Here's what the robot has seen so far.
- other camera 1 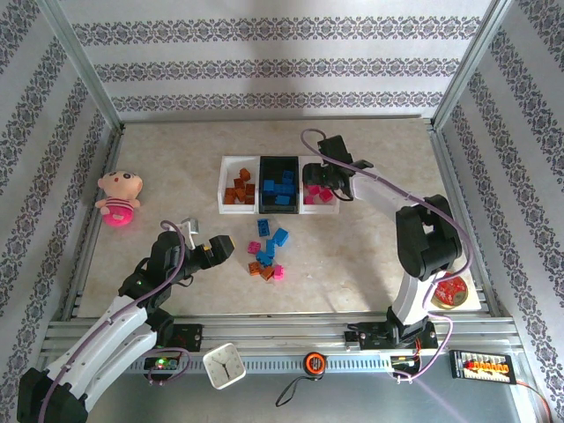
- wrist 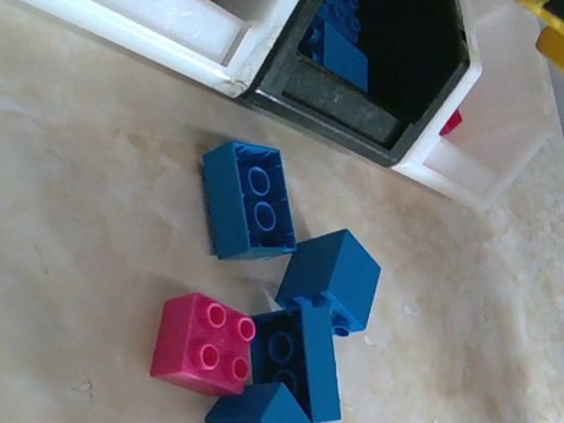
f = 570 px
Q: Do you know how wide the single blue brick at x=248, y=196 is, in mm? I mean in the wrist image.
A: 38 mm
